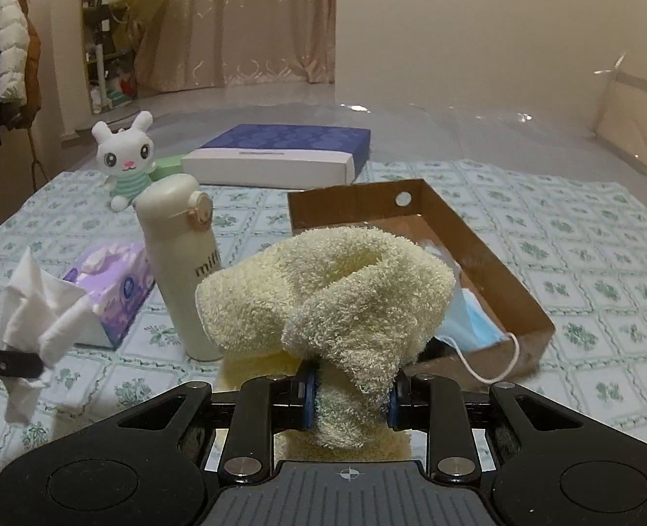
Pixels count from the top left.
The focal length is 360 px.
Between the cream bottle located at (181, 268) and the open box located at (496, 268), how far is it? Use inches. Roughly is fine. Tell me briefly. Approximately 12 inches.
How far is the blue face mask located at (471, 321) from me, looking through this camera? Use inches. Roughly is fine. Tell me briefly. Maybe 13 inches.
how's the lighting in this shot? a bit dim, but objects are still clear
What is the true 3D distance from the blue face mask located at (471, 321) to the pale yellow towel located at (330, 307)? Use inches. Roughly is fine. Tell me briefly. I'd say 10 inches.
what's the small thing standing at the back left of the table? white bunny toy in a striped green outfit
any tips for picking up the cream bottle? grip it around the body and keep it upright
